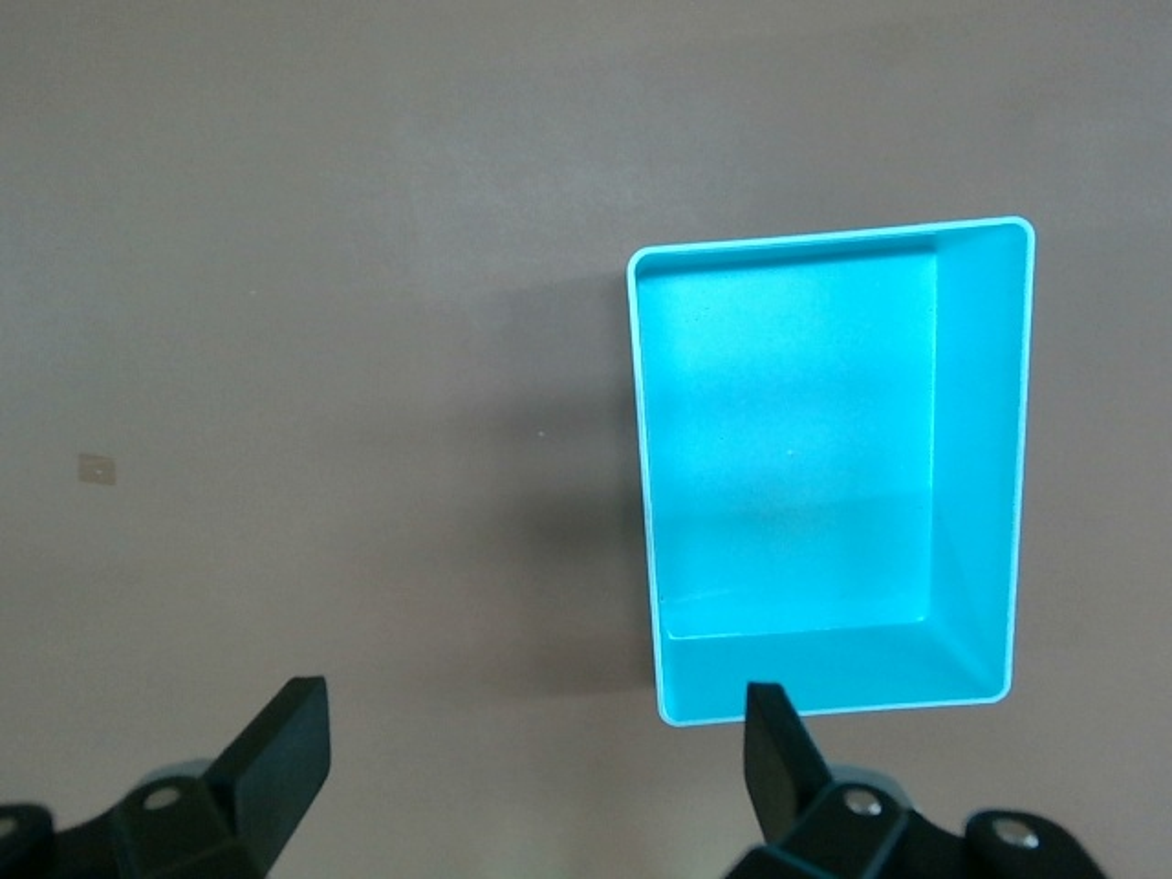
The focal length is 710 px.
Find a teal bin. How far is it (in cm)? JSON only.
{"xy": [971, 456], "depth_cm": 49.0}
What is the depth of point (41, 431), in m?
0.550
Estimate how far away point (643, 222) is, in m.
0.512
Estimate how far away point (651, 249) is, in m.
0.415
